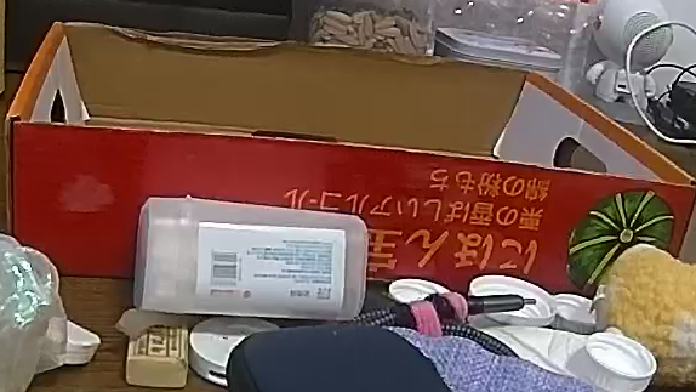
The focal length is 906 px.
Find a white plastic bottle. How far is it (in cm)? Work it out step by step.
Location: (250, 273)
Opposite edges: (135, 256), (367, 262)
Size in pixels = sqrt((367 - 135)**2 + (262 - 256)**2) = 232 px
Real size ~ 8.6 cm
Distance from the camera = focal length * real size / size in pixels = 906 * 8.6 / 232 = 33.6 cm
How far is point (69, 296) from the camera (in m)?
0.383
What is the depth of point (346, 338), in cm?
27.8
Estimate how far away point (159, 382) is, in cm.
32.6
